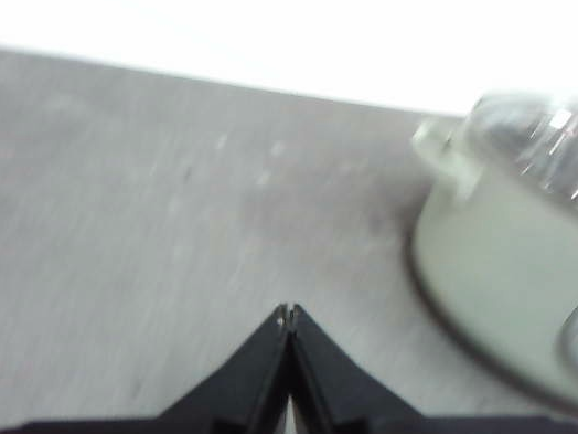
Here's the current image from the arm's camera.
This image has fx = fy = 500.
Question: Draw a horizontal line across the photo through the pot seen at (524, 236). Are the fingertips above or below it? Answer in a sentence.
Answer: The fingertips appear below the pot seen at (524, 236) in the photo.

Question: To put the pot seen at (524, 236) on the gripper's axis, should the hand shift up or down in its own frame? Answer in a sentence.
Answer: The gripper should go down.

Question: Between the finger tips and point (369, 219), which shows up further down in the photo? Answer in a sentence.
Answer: In the photo, the finger tips appear further down.

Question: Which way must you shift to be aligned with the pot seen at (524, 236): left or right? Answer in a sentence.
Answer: That's right.

